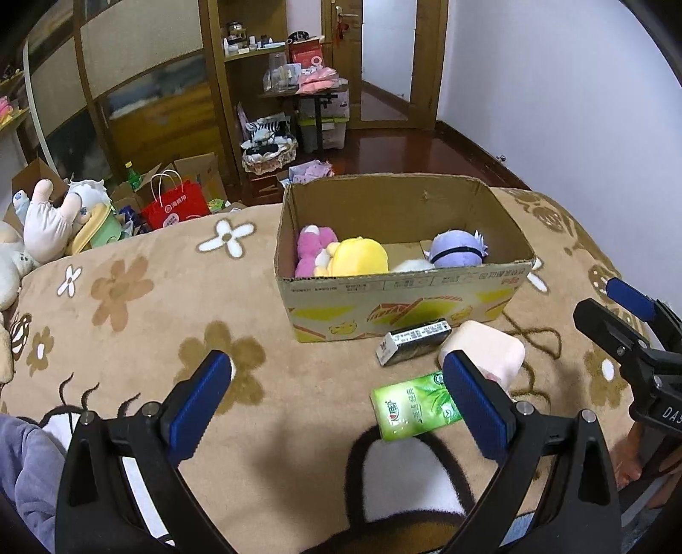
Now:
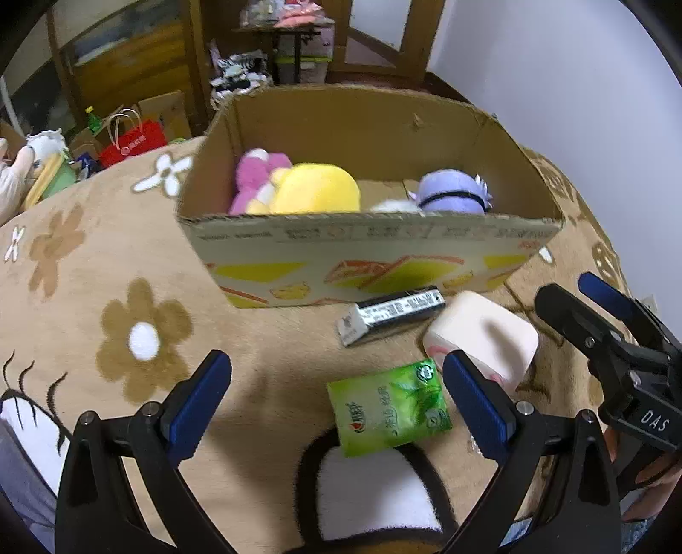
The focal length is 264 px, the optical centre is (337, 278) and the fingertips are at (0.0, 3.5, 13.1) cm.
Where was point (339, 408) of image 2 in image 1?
[380, 405]
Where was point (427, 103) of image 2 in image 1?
[432, 180]
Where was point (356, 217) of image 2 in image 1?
[387, 276]
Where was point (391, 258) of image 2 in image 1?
[410, 300]
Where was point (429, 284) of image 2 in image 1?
[440, 317]
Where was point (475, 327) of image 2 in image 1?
[476, 347]
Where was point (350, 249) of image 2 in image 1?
[383, 296]
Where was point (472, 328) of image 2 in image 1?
[473, 348]
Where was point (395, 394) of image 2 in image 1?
[419, 394]
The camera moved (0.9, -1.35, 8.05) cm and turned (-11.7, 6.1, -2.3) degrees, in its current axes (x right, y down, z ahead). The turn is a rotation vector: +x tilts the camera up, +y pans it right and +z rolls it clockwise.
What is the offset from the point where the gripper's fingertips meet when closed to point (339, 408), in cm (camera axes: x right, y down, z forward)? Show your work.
In image 1: (380, 405)
Lens distortion: small
Without the rotation = (380, 405) rotated by (11.7, -6.1, 2.3) degrees = (346, 344)
Parallax in y = 344 − 408 = -64 px
Pixels from centre = 344 − 278 = 66 px
Depth = (focal length × move down − pixels from centre × move ahead) / parallax = (264 × (-1.35) − 66 × 8.05) / (-64) = (-356.4 − 531.3) / (-64) = -887.7 / (-64) = 13.9 cm
Right of the camera ≈ 0.1 cm
Down from the camera ≈ 7.5 cm
Offset = (right, down, depth) − fingertips = (0.1, 7.5, 13.9) − (0.0, 3.5, 13.1) = (0.1, 4.0, 0.8) cm
Would the fingertips close on that exact spot? no
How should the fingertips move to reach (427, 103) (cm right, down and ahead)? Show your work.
In image 1: (432, 180)
Lens distortion: too large to triangulate
Estimated depth ≈ 18.9 cm
Right of the camera ≈ 8.1 cm
Down from the camera ≈ -15.7 cm
Offset = (right, down, depth) − fingertips = (8.1, -15.7, 18.9) − (0.0, 3.5, 13.1) = (8.1, -19.2, 5.8) cm
Would the fingertips close on that exact spot? no
